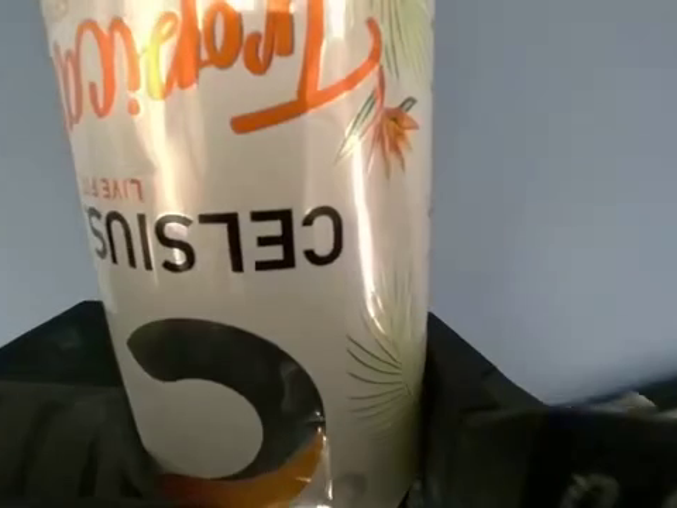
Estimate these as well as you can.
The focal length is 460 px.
What depth would a depth sensor at the camera report for the point at column 258, row 473?
Estimated at 74 millimeters.

Which one is farther, camera-wise: the can @ column 254, row 242 or the point at column 590, row 335?
The point at column 590, row 335 is the farther one.

Find the depth of the point at column 673, row 271.
It's about 178 millimeters away.

Which is closer to where the photo was taken from, the point at column 659, row 397 or the point at column 361, row 285?
The point at column 361, row 285 sits closer.

